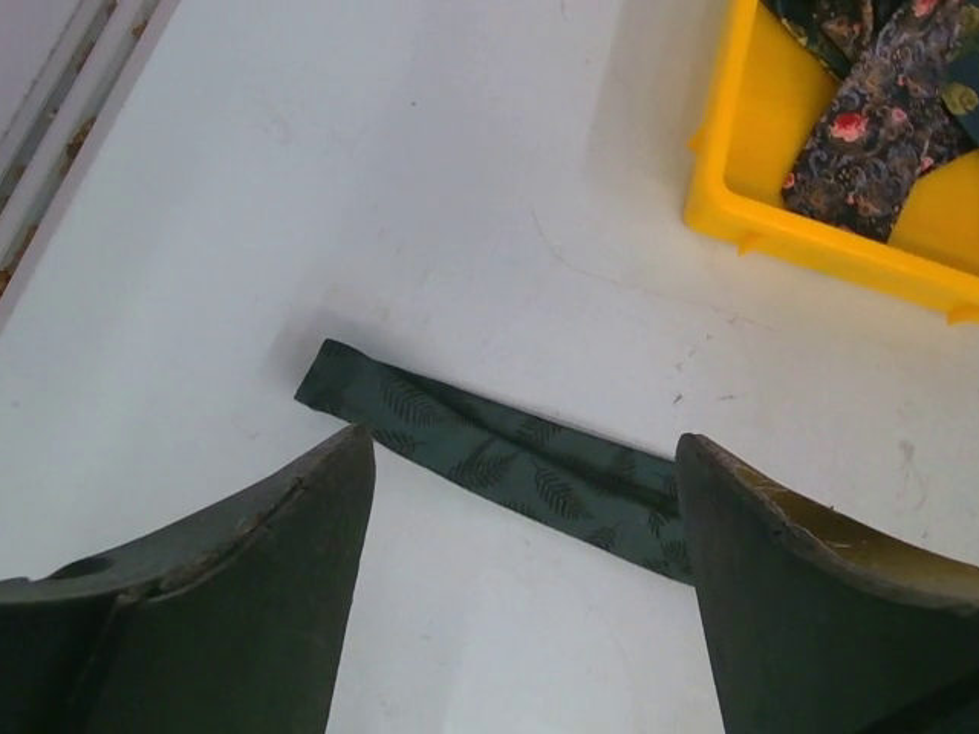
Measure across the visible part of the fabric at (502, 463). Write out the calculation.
Physical size ~ 5.0 cm
Edges: (488, 498), (524, 412)
Size in the image = sqrt((524 - 488)**2 + (498 - 412)**2) = 93 px
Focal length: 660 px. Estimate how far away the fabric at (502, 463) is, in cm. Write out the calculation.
Distance from the camera = focal length * physical size / size in the image = 660 * 5.0 / 93 = 35.5 cm
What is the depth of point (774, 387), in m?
0.40
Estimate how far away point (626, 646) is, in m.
0.35
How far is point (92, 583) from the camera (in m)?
0.07
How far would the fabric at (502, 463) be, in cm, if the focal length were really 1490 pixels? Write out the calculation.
Distance from the camera = focal length * physical size / size in the image = 1490 * 5.0 / 93 = 80.1 cm
